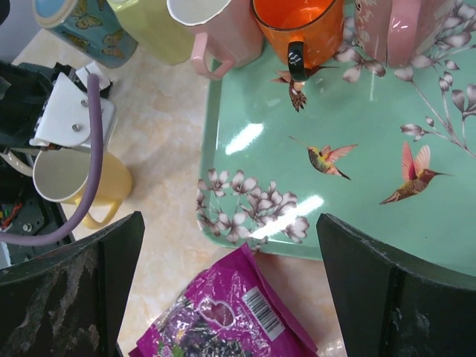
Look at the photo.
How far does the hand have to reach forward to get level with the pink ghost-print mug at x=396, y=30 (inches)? 5.6 in
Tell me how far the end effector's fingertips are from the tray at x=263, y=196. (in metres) 0.202 m
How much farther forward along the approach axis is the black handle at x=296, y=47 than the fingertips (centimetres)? 19.3 cm
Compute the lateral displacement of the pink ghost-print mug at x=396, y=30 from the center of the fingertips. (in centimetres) 12.1 cm to the right
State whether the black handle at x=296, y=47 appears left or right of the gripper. Right
